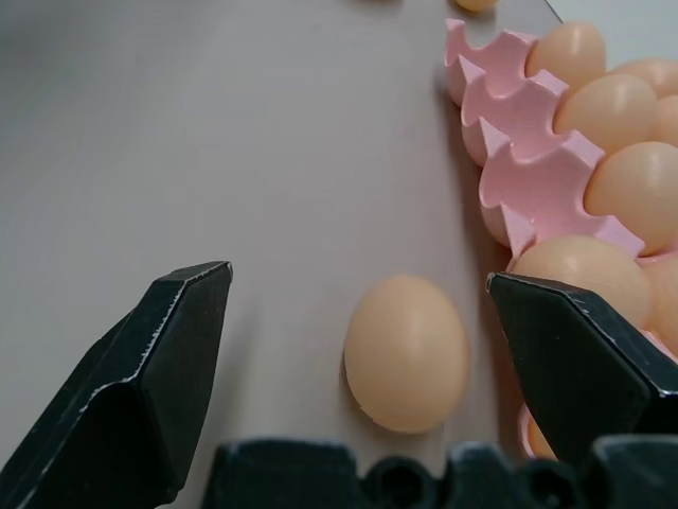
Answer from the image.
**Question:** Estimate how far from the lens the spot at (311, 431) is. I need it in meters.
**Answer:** Roughly 0.131 meters.

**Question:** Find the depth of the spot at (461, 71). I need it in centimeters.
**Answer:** Looks like 20.7 centimeters.

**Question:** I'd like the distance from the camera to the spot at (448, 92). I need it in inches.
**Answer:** 9.7 inches from the camera.

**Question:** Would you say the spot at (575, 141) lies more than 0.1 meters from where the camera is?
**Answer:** Yes.

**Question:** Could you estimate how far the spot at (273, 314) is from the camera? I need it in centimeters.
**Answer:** Depth: 14.9 centimeters.

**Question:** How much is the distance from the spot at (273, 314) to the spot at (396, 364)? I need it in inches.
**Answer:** About 2.0 inches, straight-line.

